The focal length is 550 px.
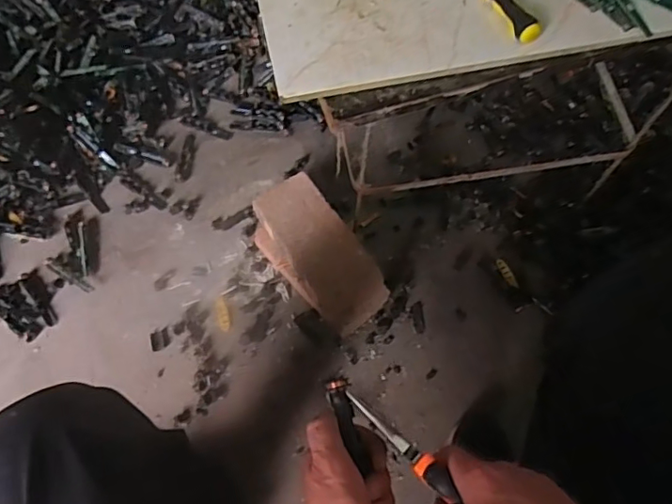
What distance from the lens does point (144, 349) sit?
0.81 m

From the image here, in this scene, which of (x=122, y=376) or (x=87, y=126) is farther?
(x=87, y=126)

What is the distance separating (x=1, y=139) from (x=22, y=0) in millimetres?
362

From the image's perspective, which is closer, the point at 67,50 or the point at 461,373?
the point at 461,373

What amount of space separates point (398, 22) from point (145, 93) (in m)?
0.59

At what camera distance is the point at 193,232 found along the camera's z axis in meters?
0.90

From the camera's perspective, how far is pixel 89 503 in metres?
0.31

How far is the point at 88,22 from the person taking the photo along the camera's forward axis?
1024 mm

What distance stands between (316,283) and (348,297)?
5.1cm

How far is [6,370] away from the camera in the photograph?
0.80m

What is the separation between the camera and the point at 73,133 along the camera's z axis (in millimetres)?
908

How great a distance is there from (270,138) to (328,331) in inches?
14.35

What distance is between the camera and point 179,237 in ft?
2.93

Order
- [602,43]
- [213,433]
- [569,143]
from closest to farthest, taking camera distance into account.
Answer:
[602,43] < [213,433] < [569,143]

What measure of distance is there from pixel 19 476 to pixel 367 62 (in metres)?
0.41

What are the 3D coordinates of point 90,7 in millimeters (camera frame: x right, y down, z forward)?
(-473, -470, 1038)

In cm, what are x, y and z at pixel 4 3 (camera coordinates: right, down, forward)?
(-64.3, -48.1, 103.8)

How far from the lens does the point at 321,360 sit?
82.0 cm

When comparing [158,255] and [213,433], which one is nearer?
[213,433]

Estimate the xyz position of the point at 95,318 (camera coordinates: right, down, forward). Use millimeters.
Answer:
(-371, 102, 831)

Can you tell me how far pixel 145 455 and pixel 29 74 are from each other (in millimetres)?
814

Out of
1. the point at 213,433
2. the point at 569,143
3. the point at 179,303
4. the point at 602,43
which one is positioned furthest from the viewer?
the point at 569,143

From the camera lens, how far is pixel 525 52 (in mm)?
511
